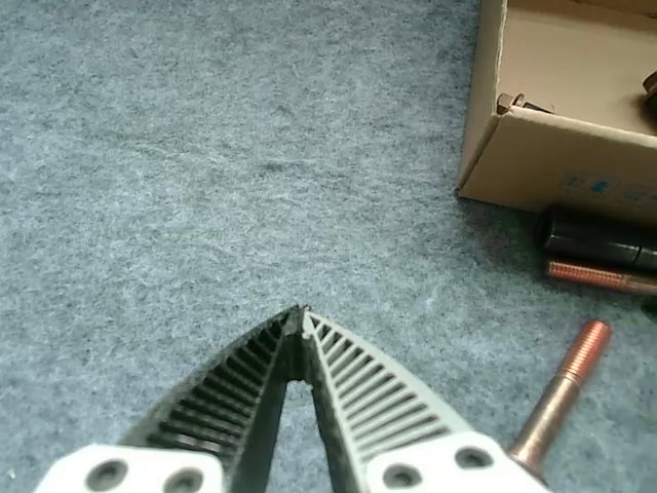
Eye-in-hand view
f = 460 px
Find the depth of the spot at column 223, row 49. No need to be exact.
24cm
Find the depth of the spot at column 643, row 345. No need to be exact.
18cm
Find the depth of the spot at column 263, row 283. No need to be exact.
19cm
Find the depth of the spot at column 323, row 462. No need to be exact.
16cm
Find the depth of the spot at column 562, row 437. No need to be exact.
16cm
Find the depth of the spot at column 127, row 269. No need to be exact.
19cm
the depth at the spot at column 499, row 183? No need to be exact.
19cm
